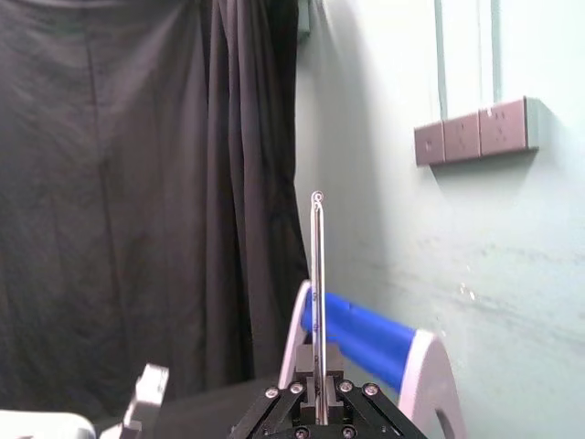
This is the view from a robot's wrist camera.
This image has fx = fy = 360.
Prompt: How much distance separates the camera from the spot at pixel <204, 144>?
Response: 46.9 inches.

Prompt: Which is nearer to the camera, would you say: the spot at pixel <447, 145> or the spot at pixel <332, 58>?
Response: The spot at pixel <447, 145>.

Prompt: Camera distance of the spot at pixel <260, 285>?
Response: 40.9 inches.

Prompt: Could you check which is nearer to the camera, the spot at pixel <491, 372> or the spot at pixel <322, 46>?
Response: The spot at pixel <491, 372>.

Prompt: Report the depth value at the spot at pixel <211, 331>.
Response: 44.1 inches.

Prompt: Please give distance of the spot at pixel <204, 144> from the spot at pixel <447, 145>.
Response: 30.3 inches.

Prompt: Estimate the distance that separates the spot at pixel <322, 46> and the spot at pixel <211, 331>.
Response: 40.2 inches.

